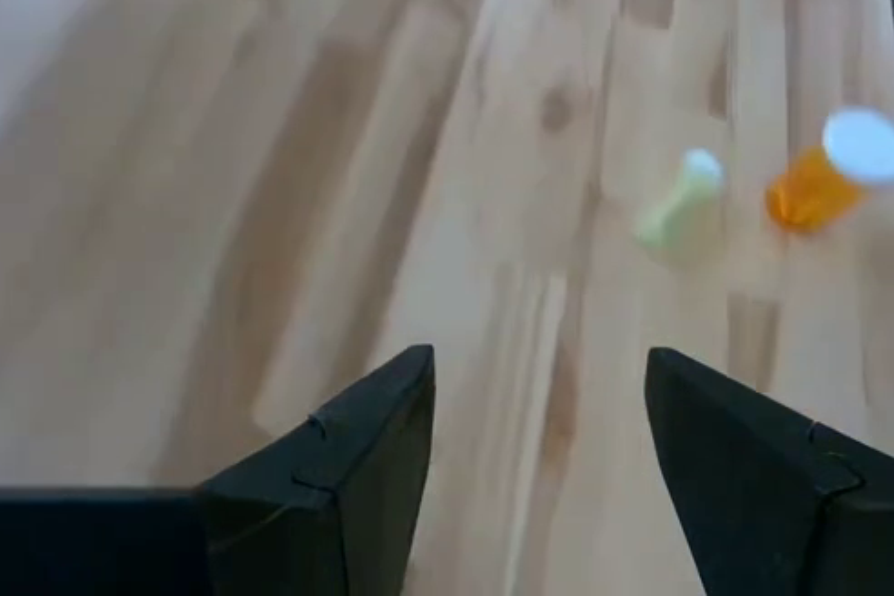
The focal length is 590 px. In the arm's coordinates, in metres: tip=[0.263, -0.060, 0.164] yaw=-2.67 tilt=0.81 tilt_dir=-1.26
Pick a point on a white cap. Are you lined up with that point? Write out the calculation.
White cap: at (864, 140)
Where the gripper would land if lowered vertically: (457, 484)
Error right in the image: about 0.203 m
Error up in the image: about 0.168 m
Image right, in the arm's axes = (cos(yaw), sin(yaw)) = (cos(-2.67), sin(-2.67)) = (-0.891, -0.454)
Image up, in the arm's axes = (-sin(yaw), cos(yaw)) = (0.454, -0.891)
Move = error right * image right + error up * image up = 0.203 * (-0.891, -0.454) + 0.168 * (0.454, -0.891) = (-0.105, -0.242) m
New position = tip + move = (0.263, -0.060) + (-0.105, -0.242) = (0.158, -0.302) m
Distance to move = sqrt((-0.105)^2 + (-0.242)^2) = 0.264 m
Lined up (within 0.02 m)? 0.264 >= 0.02, so no
